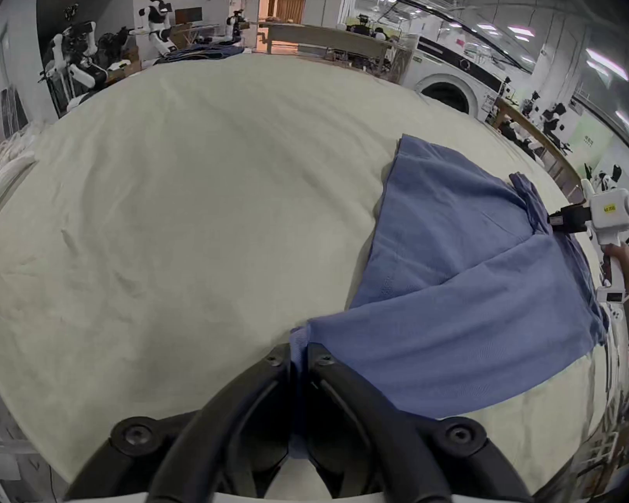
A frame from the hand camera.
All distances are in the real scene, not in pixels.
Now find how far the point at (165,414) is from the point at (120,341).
5.3cm
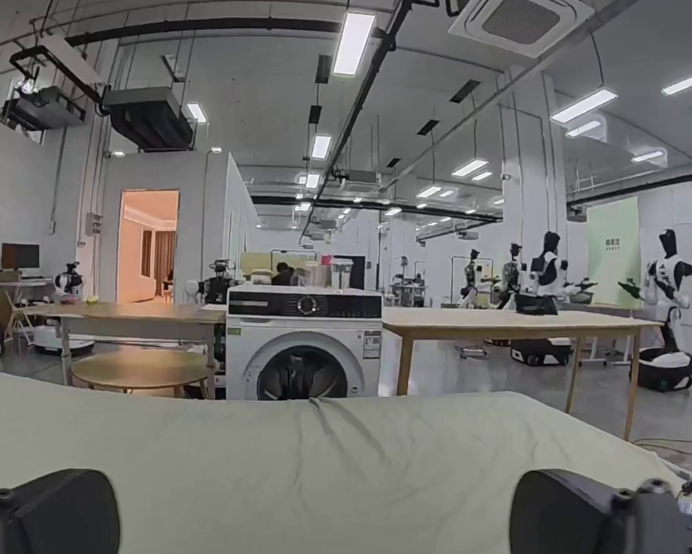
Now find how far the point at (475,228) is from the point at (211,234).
618.3cm
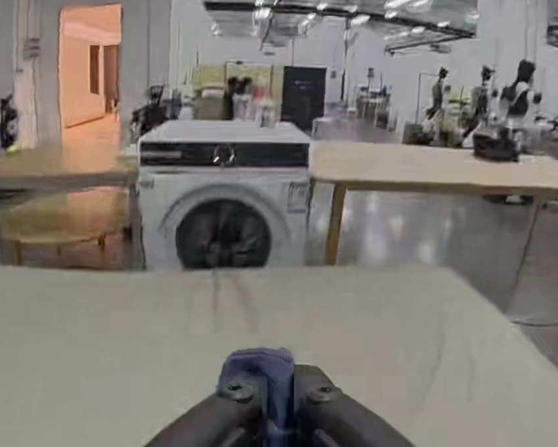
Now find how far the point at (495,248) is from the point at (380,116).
565.5cm
